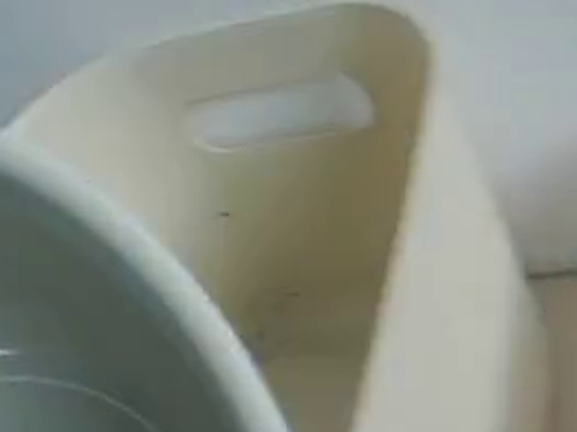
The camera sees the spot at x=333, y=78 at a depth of 369 millimeters.
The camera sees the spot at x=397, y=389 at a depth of 245 millimeters.
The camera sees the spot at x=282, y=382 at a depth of 441 millimeters.
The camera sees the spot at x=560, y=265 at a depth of 417 millimeters.
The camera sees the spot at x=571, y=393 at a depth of 381 millimeters.
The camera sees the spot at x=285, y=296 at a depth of 455 millimeters.
